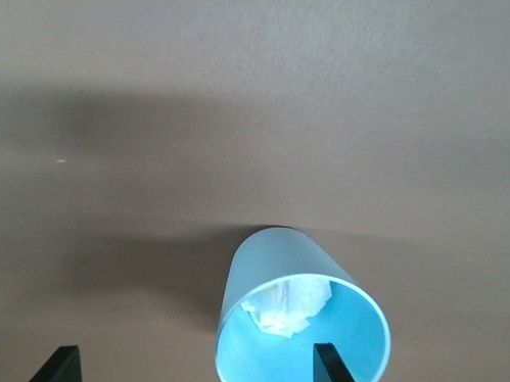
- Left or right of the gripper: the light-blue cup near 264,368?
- right
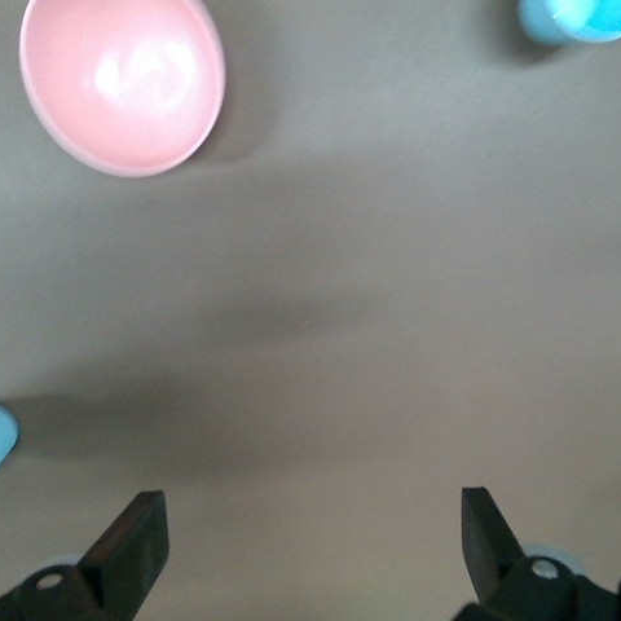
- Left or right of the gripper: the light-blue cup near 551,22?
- right
